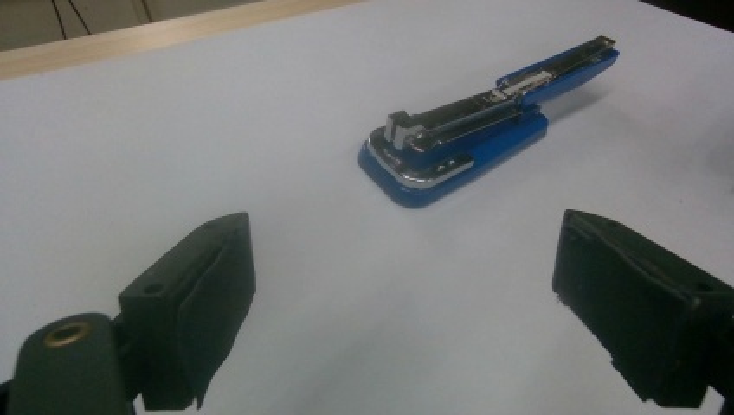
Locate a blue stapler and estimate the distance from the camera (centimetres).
(483, 130), 23.2 cm

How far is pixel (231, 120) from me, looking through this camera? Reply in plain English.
The distance between the lens and pixel (231, 120) is 25.4 cm.

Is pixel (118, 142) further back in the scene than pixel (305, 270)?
yes

